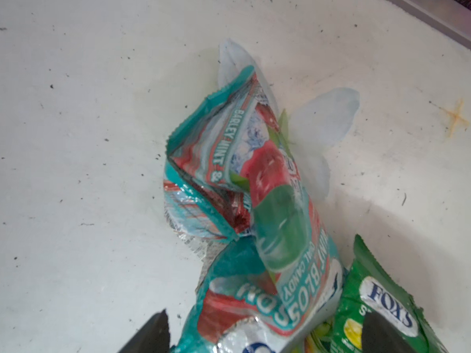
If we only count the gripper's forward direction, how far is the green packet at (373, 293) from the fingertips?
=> 0.050 m
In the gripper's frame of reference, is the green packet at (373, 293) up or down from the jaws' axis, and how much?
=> 0.042 m down
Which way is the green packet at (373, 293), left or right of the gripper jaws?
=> right
